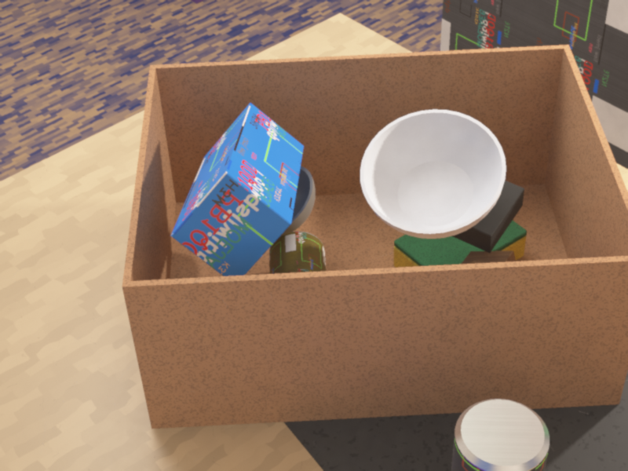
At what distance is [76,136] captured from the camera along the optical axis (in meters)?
2.725

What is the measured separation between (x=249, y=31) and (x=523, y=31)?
167.0cm

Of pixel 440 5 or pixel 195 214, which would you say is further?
pixel 440 5

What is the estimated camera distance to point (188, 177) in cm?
112.2

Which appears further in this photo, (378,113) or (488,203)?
(378,113)

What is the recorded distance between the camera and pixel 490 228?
0.926 metres

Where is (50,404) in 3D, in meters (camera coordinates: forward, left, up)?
(0.952, 0.230, -0.148)

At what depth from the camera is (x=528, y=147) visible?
111.5cm

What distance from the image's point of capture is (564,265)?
32.23 inches

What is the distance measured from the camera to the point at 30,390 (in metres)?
0.965

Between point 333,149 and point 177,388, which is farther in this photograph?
point 333,149

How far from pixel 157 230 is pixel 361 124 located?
23.9cm

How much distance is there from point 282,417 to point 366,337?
0.389 ft

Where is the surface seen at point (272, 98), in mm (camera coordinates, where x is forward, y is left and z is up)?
(1061, 41, 133)

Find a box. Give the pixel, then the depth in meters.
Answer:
(242, 195), 0.834 meters

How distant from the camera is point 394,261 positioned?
41.57 inches

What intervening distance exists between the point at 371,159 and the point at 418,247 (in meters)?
0.131

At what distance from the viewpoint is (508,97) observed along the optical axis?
1073 millimetres
